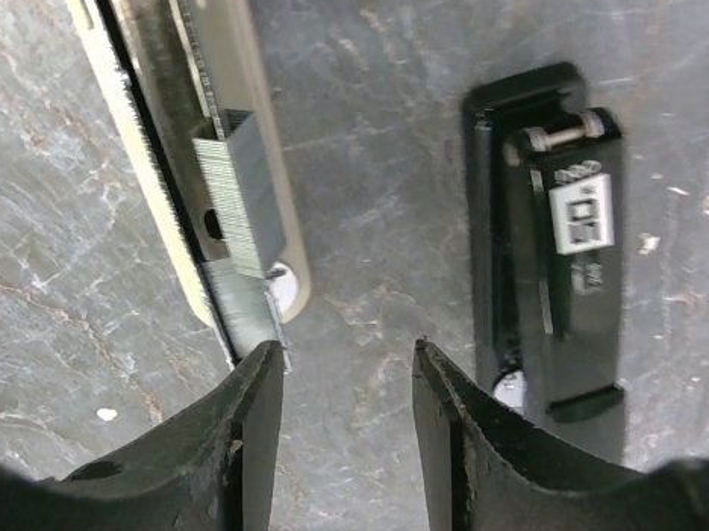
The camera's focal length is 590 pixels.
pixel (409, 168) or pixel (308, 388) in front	pixel (409, 168)
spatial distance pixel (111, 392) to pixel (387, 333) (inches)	3.9
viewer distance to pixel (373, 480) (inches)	11.3
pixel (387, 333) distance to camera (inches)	8.4
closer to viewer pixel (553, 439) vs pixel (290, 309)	pixel (553, 439)
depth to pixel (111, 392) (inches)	8.0
